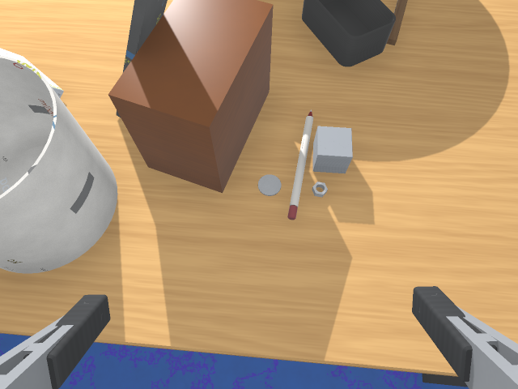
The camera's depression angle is 65°.
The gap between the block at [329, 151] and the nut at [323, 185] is 1.5 cm.
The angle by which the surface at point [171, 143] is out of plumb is 0°.
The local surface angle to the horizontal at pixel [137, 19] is 89°.
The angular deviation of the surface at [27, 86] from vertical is 0°.
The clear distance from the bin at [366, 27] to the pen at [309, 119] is 7.9 cm.
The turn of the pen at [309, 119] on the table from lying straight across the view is 78°.
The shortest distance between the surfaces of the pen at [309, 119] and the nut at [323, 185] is 1.1 cm.
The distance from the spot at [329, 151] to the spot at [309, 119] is 6.1 cm.
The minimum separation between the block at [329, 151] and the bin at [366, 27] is 11.0 cm.
